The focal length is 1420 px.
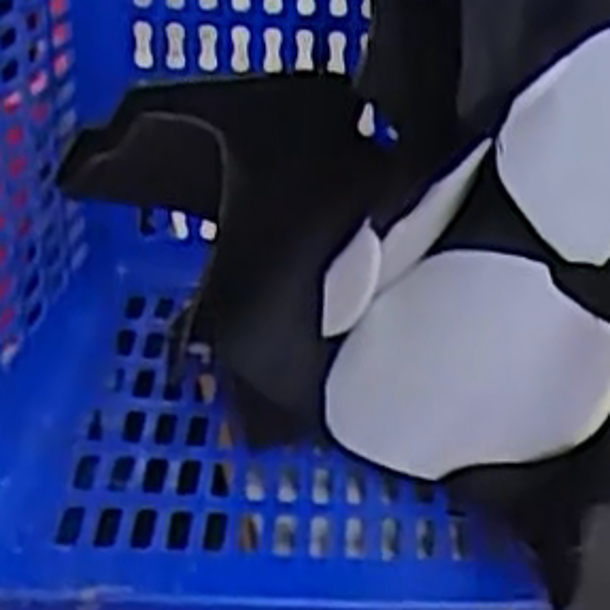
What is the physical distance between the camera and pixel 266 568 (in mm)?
526

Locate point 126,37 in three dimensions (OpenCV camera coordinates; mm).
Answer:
(-82, -125, 668)

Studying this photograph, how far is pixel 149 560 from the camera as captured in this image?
0.535m

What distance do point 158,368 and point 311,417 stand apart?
0.085 meters

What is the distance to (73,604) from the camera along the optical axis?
51.8cm

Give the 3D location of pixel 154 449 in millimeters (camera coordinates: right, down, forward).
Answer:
(-61, 59, 595)

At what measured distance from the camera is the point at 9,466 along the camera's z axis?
22.50 inches

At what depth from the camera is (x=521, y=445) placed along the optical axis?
541 millimetres

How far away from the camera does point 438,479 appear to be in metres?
0.565

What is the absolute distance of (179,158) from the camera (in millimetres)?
530

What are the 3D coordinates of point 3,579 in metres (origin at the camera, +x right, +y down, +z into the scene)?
(-0.105, 0.096, 0.517)

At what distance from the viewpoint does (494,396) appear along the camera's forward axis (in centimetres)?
55.2

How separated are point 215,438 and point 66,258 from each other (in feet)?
0.388

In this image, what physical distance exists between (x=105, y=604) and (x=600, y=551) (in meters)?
0.235

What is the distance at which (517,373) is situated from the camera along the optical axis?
0.549 m

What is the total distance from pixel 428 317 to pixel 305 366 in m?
0.056

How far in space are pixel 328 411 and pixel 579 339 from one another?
11.4 cm

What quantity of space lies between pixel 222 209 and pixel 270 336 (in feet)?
0.204
